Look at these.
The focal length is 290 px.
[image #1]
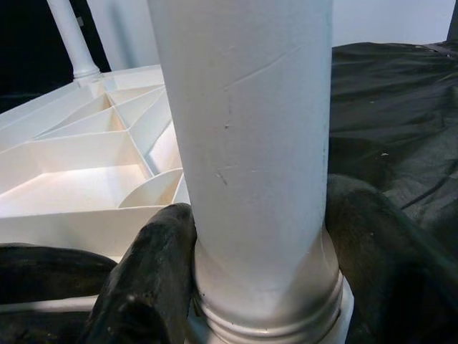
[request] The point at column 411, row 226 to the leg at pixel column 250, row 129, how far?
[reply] 1.6 in.
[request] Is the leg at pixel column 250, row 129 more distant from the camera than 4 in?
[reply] No.
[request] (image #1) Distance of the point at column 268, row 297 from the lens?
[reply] 2.8 in.
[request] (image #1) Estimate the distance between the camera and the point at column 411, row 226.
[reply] 2.5 in.
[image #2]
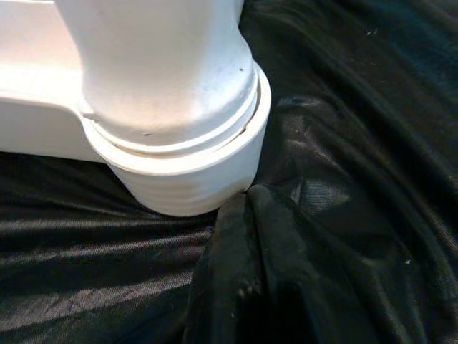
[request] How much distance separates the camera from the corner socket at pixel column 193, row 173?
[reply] 2.8 in.
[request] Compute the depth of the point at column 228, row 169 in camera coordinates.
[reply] 3.0 in.
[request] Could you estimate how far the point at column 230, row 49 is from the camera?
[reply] 2.6 in.
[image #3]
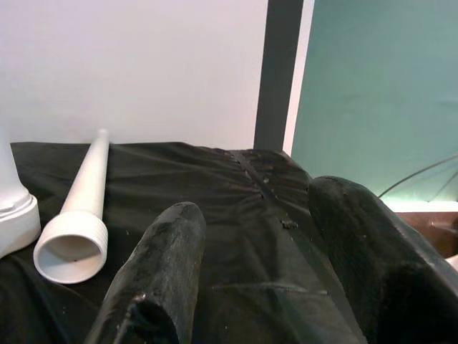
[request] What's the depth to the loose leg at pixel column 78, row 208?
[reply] 10.3 in.
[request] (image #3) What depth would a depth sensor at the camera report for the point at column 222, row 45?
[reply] 22.7 in.
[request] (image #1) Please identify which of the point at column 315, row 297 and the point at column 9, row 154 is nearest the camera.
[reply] The point at column 315, row 297.
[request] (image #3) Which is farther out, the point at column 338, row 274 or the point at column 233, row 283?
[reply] The point at column 233, row 283.
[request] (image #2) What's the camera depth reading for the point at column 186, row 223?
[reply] 4.1 in.
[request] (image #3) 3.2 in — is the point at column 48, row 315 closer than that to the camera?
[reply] No.
